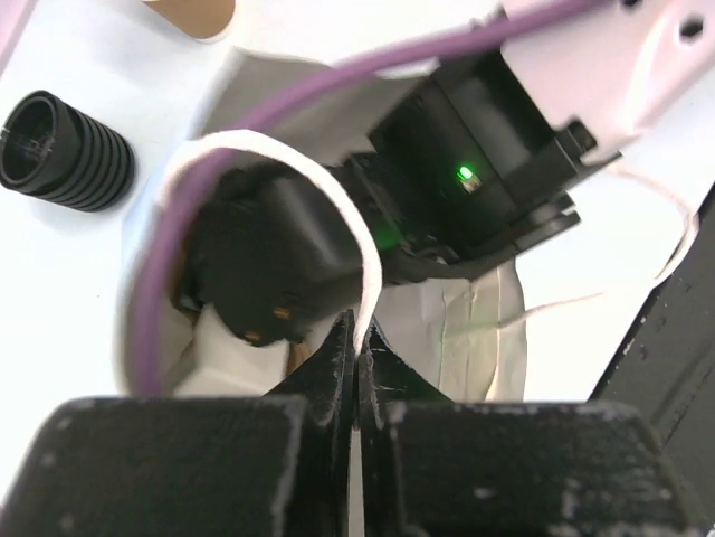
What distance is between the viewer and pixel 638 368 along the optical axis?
0.35m

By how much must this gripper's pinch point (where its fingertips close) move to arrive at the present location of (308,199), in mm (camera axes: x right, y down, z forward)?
(-16, -42, 0)

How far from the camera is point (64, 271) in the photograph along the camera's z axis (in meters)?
0.46

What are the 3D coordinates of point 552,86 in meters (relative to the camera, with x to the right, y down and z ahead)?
(0.066, -0.064, 0.150)

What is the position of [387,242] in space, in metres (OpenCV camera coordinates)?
(0.010, -0.012, 0.178)

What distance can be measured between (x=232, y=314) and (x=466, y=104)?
126 millimetres

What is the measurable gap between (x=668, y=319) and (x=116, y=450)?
1.372ft

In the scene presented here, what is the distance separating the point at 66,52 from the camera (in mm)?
479

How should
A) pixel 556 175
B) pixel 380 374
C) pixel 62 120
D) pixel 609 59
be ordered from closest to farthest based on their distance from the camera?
pixel 380 374 → pixel 609 59 → pixel 556 175 → pixel 62 120

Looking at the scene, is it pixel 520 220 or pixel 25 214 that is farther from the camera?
pixel 25 214

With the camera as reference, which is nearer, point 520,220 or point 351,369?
point 351,369

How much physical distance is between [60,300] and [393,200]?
43.7cm

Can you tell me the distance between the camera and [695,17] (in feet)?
0.40

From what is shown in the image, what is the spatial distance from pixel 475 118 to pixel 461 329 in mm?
232

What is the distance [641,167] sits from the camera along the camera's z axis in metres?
0.36

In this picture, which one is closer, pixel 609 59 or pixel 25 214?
pixel 609 59

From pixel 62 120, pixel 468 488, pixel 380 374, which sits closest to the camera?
pixel 468 488

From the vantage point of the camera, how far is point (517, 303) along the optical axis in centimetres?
37.6

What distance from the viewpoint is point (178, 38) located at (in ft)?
1.48

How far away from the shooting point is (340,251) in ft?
0.49

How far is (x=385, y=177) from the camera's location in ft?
0.63

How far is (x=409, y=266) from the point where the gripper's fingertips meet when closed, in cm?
5.6

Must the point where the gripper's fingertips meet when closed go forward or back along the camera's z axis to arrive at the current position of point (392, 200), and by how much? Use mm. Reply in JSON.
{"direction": "forward", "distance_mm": 38}

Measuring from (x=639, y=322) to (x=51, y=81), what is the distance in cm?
64.0

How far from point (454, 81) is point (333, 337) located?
0.376 feet

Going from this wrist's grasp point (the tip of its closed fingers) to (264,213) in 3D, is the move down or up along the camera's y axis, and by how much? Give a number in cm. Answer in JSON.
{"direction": "up", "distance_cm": 3.8}

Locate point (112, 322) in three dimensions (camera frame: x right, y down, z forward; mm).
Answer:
(-258, 52, 448)
